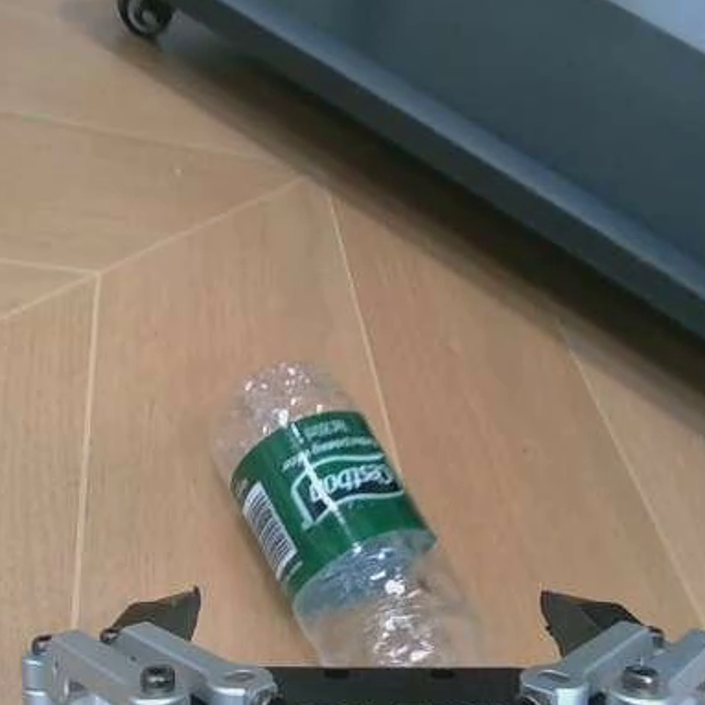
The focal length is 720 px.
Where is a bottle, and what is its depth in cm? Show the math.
Position in the image: (348, 545)
Edge pixels: (271, 567), (408, 495)
Span in the image = sqrt((408 - 271)^2 + (567 - 495)^2) = 155 px
True span: about 5.6 cm
Depth = focal length * true span / span in the image = 720 * 5.6 / 155 = 26.0 cm
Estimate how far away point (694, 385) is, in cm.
45.6
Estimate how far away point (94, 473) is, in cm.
28.8
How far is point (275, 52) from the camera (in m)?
0.428
